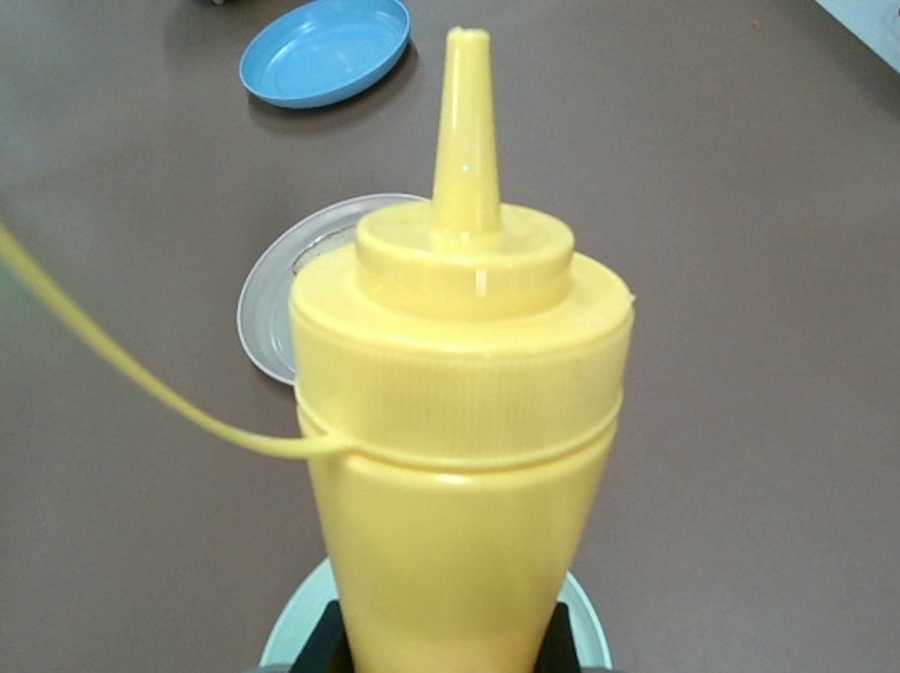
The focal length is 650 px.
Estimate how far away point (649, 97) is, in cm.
59.2
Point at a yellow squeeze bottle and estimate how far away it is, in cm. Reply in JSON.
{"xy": [461, 342], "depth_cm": 9.4}
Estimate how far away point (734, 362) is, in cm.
43.6
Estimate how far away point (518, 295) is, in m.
0.097
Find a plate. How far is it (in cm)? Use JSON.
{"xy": [327, 51], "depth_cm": 72.4}
